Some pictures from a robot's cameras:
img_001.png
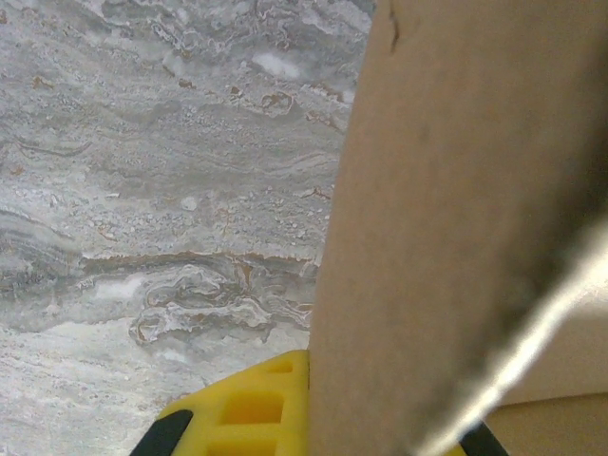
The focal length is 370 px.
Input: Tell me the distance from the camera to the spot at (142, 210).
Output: 265 mm
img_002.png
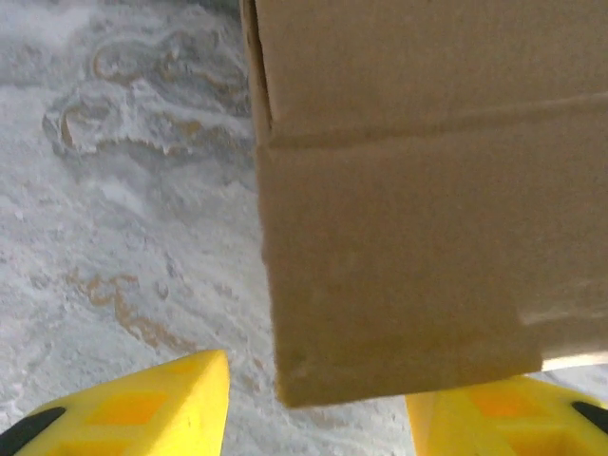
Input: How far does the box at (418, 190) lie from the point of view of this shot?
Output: 68 mm
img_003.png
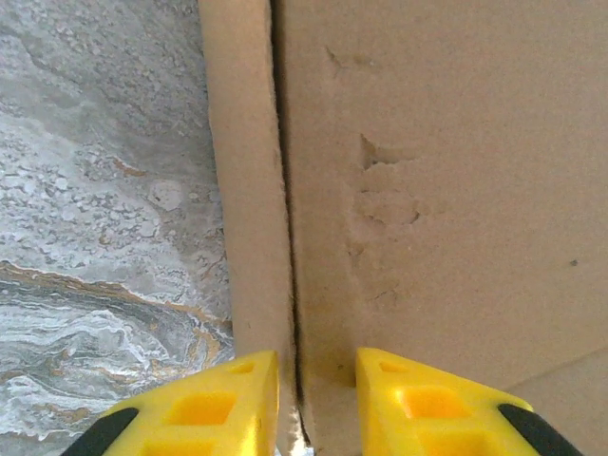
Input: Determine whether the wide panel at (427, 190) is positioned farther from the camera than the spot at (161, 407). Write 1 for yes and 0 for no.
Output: 1
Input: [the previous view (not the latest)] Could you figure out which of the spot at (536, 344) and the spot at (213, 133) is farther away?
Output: The spot at (213, 133)
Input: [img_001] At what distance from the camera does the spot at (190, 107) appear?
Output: 258 mm
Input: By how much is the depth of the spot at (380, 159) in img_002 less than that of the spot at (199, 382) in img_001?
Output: 215 mm
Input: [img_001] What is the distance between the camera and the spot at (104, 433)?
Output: 283 mm
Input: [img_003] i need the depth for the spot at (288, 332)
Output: 91 mm
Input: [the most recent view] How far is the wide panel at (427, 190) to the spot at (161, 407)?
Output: 72 mm
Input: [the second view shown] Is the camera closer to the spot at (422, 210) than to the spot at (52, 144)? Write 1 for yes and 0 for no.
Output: 1
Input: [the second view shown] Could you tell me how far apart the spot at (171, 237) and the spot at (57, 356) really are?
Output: 70 mm
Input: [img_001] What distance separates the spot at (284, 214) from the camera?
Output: 271 mm
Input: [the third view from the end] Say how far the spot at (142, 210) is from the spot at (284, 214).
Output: 101 mm
